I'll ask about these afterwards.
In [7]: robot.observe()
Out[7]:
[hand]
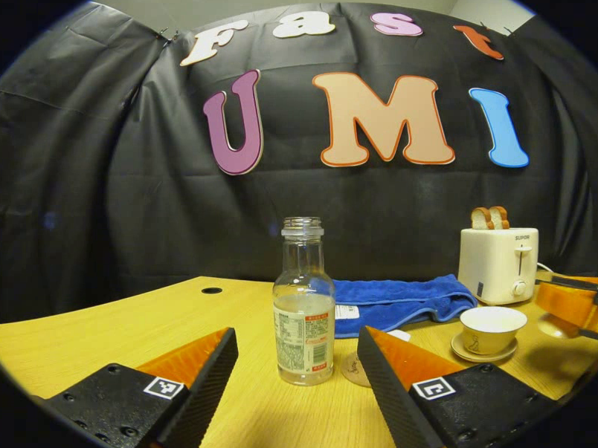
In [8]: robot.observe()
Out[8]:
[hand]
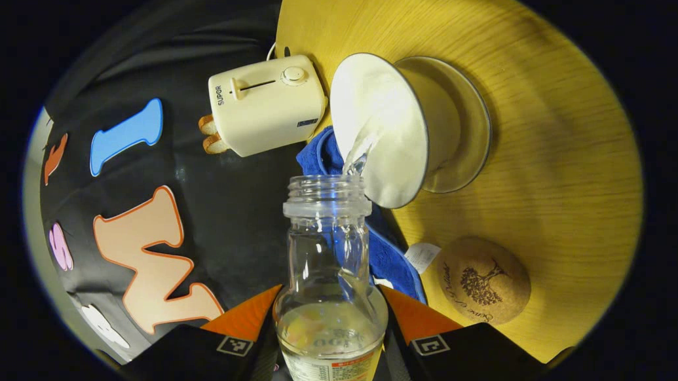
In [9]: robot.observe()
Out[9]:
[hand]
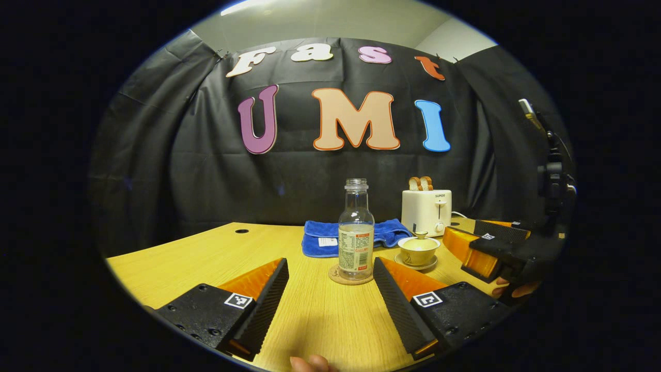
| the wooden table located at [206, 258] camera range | 28.2 cm |
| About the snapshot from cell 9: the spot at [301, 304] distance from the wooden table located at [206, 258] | 27.3 cm |
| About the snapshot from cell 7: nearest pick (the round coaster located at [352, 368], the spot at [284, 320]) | The spot at [284, 320] |
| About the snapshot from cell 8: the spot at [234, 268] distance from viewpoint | 38.1 cm |
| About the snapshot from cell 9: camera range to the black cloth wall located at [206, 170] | 60.1 cm |
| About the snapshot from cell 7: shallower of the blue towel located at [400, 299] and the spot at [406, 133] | The blue towel located at [400, 299] |
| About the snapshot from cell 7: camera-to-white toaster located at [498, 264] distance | 31.6 cm |
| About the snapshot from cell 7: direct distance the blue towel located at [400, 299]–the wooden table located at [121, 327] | 48.4 cm |
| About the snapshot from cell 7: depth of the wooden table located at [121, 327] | 28.5 cm |
